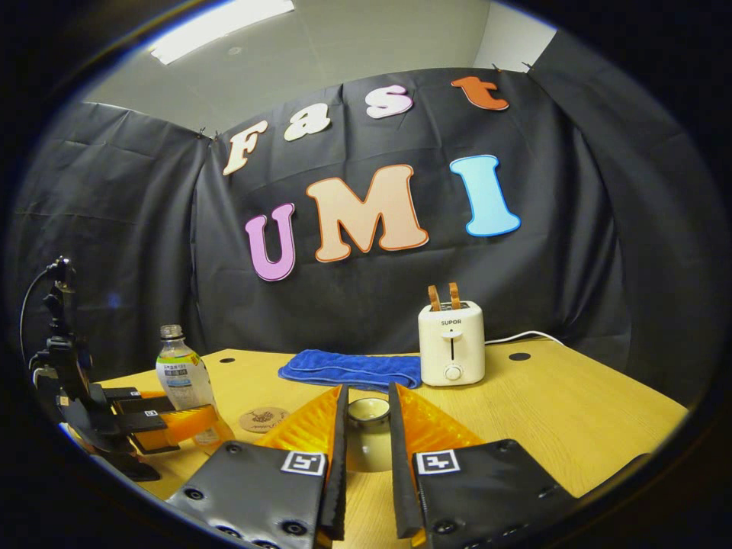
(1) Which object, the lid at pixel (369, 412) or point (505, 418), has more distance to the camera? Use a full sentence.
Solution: As for the lid at pixel (369, 412) and point (505, 418), the farther away is point (505, 418).
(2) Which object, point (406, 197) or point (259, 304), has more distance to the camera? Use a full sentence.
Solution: As for point (406, 197) and point (259, 304), the farther away is point (259, 304).
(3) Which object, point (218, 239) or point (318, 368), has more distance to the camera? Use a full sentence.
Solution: As for point (218, 239) and point (318, 368), the farther away is point (218, 239).
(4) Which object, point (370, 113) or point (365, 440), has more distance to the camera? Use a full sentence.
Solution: As for point (370, 113) and point (365, 440), the farther away is point (370, 113).
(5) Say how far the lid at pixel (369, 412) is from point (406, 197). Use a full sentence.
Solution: The Euclidean distance from the lid at pixel (369, 412) to point (406, 197) measures 760 mm.
